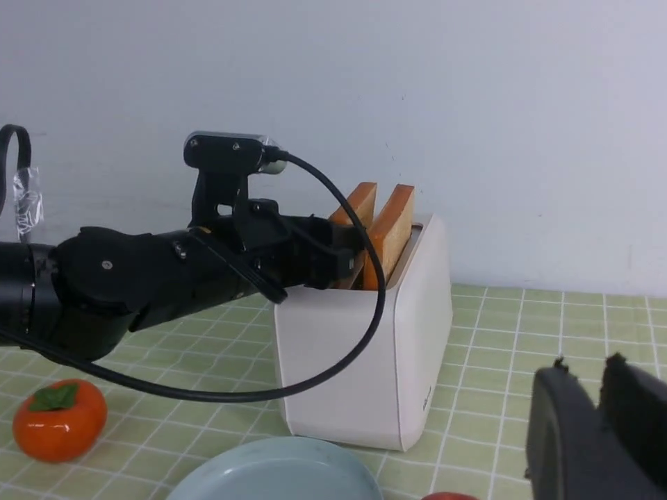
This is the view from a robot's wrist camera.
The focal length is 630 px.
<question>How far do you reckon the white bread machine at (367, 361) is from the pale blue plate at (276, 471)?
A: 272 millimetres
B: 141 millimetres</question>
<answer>B</answer>
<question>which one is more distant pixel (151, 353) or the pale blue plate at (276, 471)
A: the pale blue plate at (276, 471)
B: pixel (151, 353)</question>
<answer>B</answer>
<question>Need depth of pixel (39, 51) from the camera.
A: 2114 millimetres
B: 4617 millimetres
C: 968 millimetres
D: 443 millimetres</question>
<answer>C</answer>
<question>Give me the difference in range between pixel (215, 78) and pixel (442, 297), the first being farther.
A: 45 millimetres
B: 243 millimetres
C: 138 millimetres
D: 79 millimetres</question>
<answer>B</answer>
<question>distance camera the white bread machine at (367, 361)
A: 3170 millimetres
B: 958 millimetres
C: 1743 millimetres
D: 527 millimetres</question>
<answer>D</answer>
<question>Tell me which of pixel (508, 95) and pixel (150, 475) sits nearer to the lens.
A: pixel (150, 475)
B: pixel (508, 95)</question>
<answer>A</answer>
